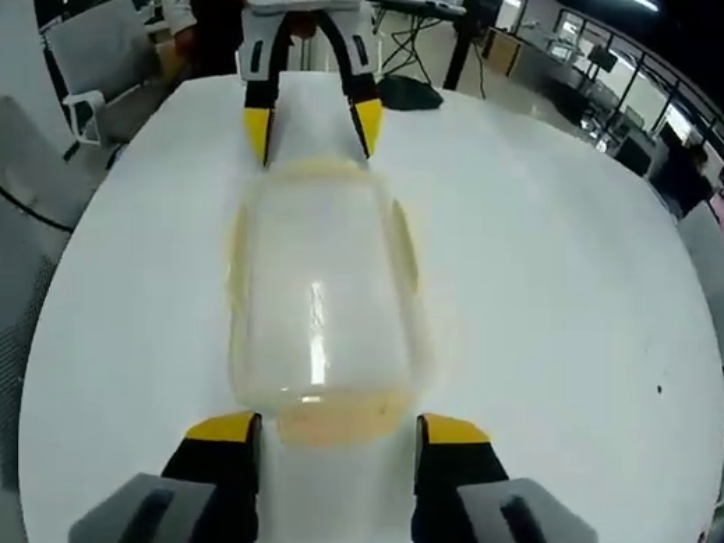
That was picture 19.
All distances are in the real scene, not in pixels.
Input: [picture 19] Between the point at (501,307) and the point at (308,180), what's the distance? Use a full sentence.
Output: In the real scene, the point at (501,307) and the point at (308,180) are separated by 17.9 cm, point to point.
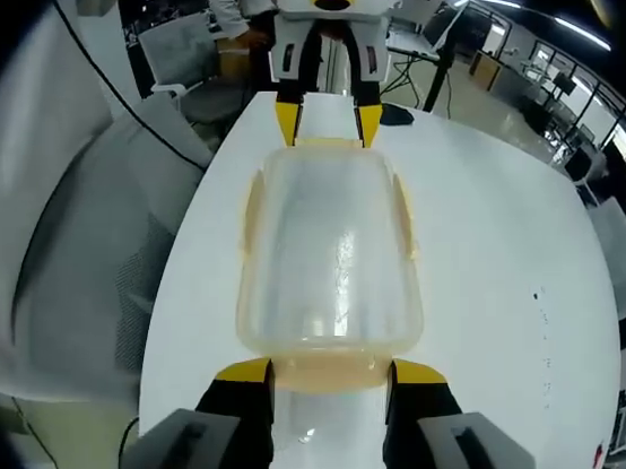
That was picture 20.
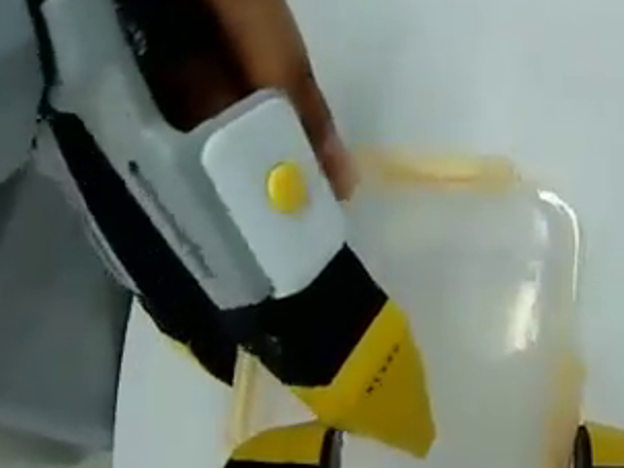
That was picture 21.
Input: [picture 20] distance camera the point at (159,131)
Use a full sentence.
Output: The z-distance from the camera to the point at (159,131) is 29.3 cm.
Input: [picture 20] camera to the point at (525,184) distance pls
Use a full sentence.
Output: Seen from the camera, the point at (525,184) lies at a depth of 42.1 cm.
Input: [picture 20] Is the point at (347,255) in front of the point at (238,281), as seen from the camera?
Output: yes
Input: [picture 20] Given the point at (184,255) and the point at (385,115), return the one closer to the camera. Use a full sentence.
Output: Comparing the point at (184,255) and the point at (385,115), the smaller distance from the camera belongs to the point at (184,255).
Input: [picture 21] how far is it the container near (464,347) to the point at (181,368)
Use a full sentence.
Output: The 3D distance between the container near (464,347) and the point at (181,368) comes to 18.4 cm.
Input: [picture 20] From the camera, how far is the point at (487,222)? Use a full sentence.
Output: The point at (487,222) is at a depth of 34.3 cm.
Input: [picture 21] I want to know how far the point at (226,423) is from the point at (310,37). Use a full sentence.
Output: The actual distance between the point at (226,423) and the point at (310,37) is close to 27.3 cm.
